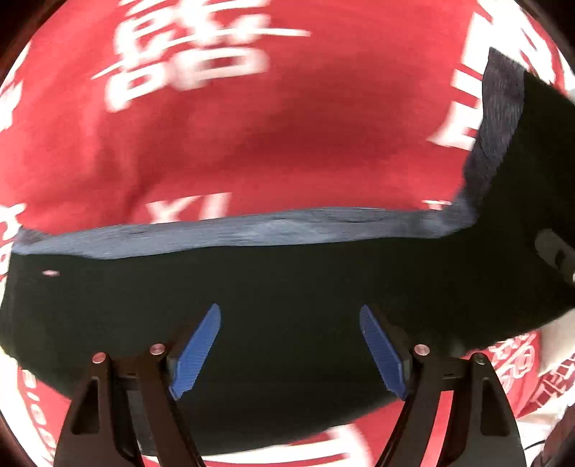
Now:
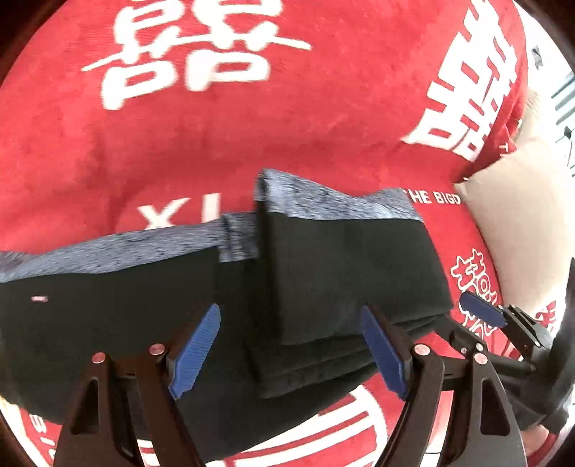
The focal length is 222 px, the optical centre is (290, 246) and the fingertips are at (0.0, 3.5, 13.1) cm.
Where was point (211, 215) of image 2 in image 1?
[217, 215]
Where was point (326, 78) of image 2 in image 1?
[330, 67]
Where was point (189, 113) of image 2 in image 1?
[187, 110]
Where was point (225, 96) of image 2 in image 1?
[220, 92]
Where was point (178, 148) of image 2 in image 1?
[178, 146]
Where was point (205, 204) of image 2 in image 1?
[214, 203]
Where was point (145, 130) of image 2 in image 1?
[146, 129]
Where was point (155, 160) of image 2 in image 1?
[159, 158]
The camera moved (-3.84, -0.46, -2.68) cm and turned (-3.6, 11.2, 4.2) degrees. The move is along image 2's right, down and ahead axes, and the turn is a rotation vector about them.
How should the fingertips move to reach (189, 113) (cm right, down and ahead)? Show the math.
Same point in image 1: (187, 110)
Lens distortion: too large to triangulate
Estimated depth ~ 14.9 cm
Right of the camera ~ -8.5 cm
Down from the camera ~ -11.2 cm
Offset = (right, down, depth) - fingertips = (-8.5, -11.2, 14.9) - (0.0, 3.5, 13.1) = (-8.5, -14.7, 1.8) cm
Between the fingers? no
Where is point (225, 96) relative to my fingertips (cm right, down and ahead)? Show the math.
Same point in image 1: (220, 92)
Lens distortion: too large to triangulate
Estimated depth ~ 14.7 cm
Right of the camera ~ -5.4 cm
Down from the camera ~ -12.4 cm
Offset = (right, down, depth) - fingertips = (-5.4, -12.4, 14.7) - (0.0, 3.5, 13.1) = (-5.4, -15.9, 1.6) cm
Between the fingers? no
